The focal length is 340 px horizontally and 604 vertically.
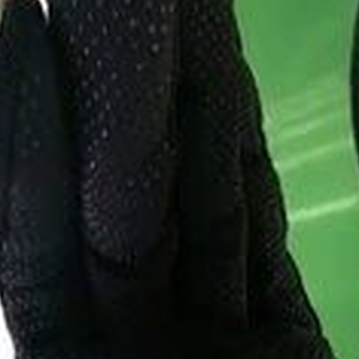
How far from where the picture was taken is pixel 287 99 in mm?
1203

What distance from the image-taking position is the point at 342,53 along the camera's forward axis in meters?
1.12

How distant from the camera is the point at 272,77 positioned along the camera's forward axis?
47.52 inches

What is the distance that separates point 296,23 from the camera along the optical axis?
1151 mm

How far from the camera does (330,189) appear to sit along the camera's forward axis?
120.9 cm

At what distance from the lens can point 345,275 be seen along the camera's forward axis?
1.24 m

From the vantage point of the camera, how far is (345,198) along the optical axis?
47.20 inches

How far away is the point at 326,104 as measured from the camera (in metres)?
1.16
